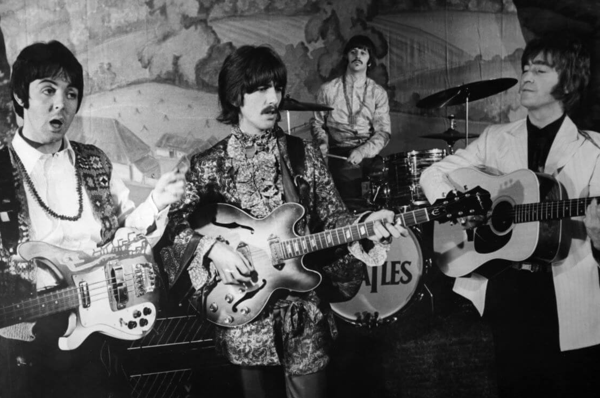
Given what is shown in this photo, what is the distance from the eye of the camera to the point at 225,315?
263 centimetres

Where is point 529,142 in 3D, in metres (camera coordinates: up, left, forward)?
(0.32, -1.31, 2.92)

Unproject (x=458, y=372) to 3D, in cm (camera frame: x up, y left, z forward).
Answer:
(-101, -92, 298)

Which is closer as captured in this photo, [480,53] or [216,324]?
[216,324]

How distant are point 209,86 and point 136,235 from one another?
3.06 ft

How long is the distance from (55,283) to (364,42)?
2.17 meters

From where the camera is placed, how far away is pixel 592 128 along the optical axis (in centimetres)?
300

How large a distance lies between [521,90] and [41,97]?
2.75 metres

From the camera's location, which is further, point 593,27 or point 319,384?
point 593,27

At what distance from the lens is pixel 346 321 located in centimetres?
289

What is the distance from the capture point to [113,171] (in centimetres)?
287

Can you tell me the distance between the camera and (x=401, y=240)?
2915 millimetres

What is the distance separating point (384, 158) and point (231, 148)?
0.86m

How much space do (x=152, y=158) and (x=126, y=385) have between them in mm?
1250

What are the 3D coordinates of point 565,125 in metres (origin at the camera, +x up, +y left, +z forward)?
(0.42, -1.51, 2.92)

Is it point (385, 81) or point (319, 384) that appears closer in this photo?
point (319, 384)

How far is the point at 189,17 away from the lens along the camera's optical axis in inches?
115

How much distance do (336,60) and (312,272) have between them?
126cm

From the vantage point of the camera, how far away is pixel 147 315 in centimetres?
277

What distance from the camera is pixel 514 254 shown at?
273cm

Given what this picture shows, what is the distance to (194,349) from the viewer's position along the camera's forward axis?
9.29 feet
